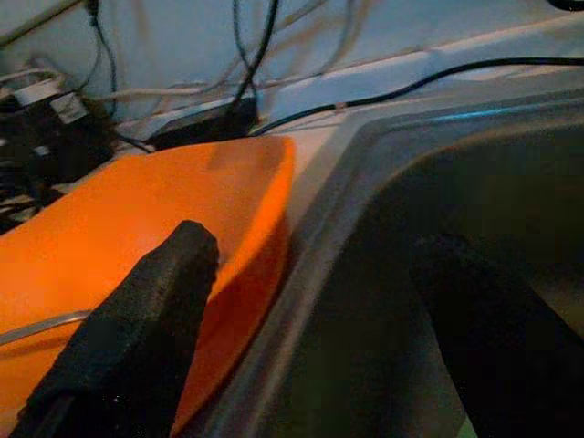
How far into the scene is the spot at pixel column 437, row 297, counting from the camera? Tell me briefly.
Answer:
Maybe 8.7 centimetres.
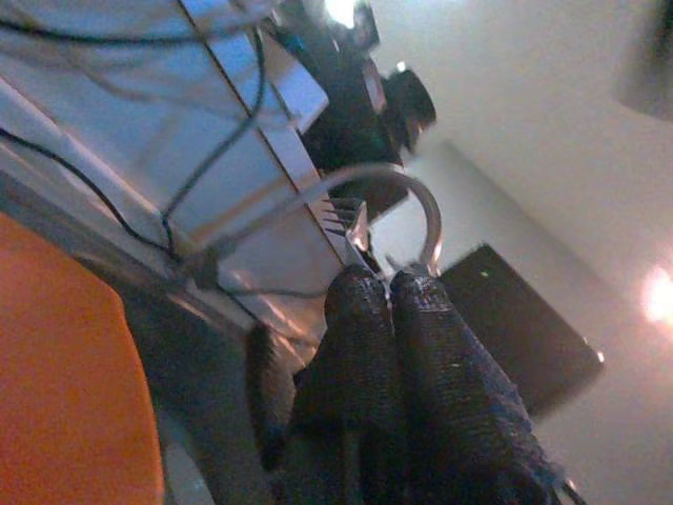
How far into the scene is the spot at pixel column 195, row 260, counting from the camera? Tell me briefly.
Answer:
Maybe 52.5 centimetres.
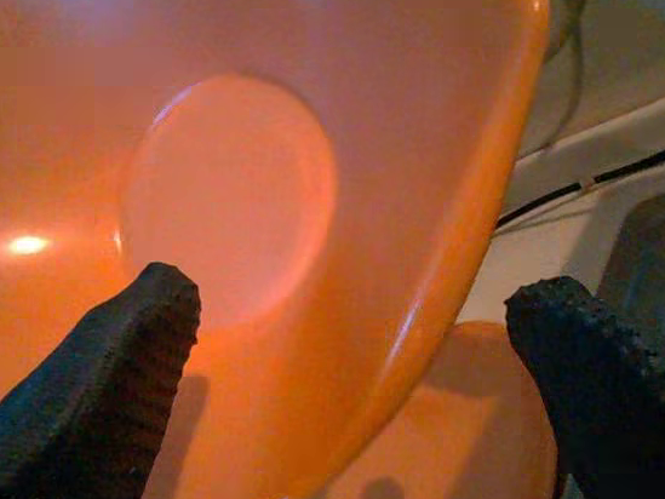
How far into the scene is the spot at pixel column 158, row 154, counting from the camera? Tell me briefly.
Answer:
Maybe 17.9 centimetres.
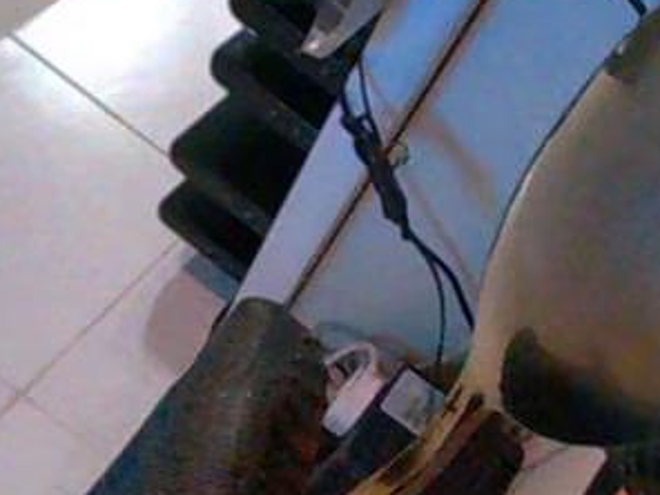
How far into the scene is the spot at pixel column 25, row 440, counting from the camera? Tell me briefly.
Answer:
Maybe 75.5 centimetres.
